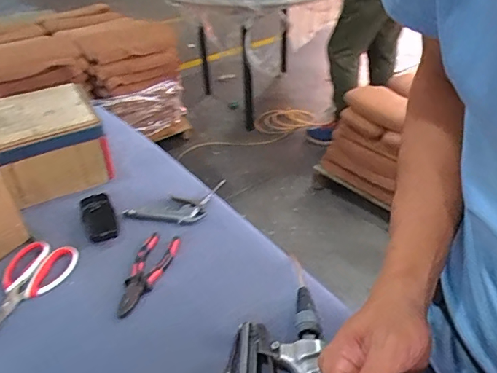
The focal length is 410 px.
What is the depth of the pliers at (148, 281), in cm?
60.5
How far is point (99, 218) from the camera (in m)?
0.693
